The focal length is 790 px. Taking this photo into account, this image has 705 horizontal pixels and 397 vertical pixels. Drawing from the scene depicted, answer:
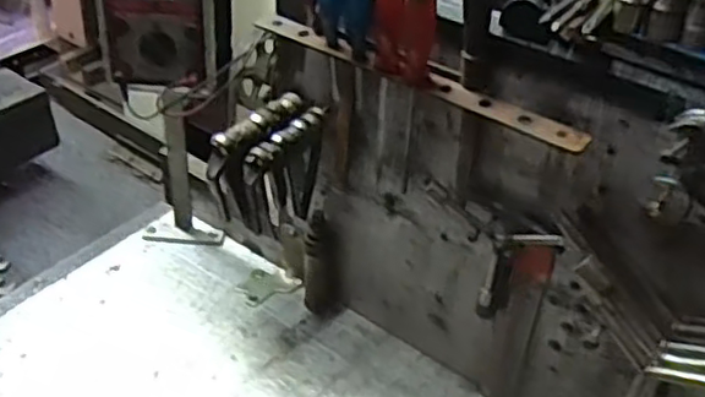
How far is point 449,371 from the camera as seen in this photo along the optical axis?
2.905 feet

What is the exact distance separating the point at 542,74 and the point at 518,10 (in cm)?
5.3

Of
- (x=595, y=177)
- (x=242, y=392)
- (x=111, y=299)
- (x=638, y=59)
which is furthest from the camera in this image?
(x=111, y=299)

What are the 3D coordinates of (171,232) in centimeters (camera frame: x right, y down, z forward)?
(-24.6, 4.6, 105.8)

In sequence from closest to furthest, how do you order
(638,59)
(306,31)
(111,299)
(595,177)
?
(638,59)
(595,177)
(306,31)
(111,299)

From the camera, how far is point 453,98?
67.2 cm

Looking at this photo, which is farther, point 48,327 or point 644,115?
point 48,327

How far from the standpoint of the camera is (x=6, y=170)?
3.796 feet

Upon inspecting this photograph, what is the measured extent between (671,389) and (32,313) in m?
0.700

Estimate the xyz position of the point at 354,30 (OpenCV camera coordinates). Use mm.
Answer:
(0, -145, 702)

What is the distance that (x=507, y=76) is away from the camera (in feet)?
2.179

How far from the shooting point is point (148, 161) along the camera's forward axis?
122.3 cm

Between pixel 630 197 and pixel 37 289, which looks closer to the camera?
pixel 630 197

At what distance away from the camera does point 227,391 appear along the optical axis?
84.3cm

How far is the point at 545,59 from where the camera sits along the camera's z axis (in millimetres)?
641

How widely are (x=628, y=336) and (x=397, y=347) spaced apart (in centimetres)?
33.9

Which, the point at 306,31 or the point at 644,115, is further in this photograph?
the point at 306,31

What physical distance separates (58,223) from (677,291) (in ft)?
2.707

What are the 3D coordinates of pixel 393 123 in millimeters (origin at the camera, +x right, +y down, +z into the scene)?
(36, -68, 743)

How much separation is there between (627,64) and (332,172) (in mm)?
335

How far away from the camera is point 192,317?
929 mm

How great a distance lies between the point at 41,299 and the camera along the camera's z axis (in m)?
0.945

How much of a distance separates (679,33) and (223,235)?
2.115ft
